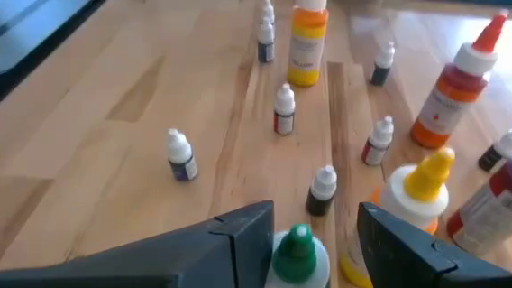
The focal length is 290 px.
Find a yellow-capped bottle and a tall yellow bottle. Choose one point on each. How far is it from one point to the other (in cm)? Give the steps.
Yellow-capped bottle: at (414, 197), depth ≈ 12.9 cm
Tall yellow bottle: at (309, 13), depth ≈ 26.9 cm
Difference in the image plane ≈ 15.7 cm
Depth difference = 26.9 - 12.9 = 14.0 cm
Total distance = sqrt(difference in the image plane^2 + depth difference^2) = sqrt(15.7^2 + 14.0^2) = 21.0 cm
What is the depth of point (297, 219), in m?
0.227
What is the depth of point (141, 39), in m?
0.365
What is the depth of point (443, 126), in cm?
25.6
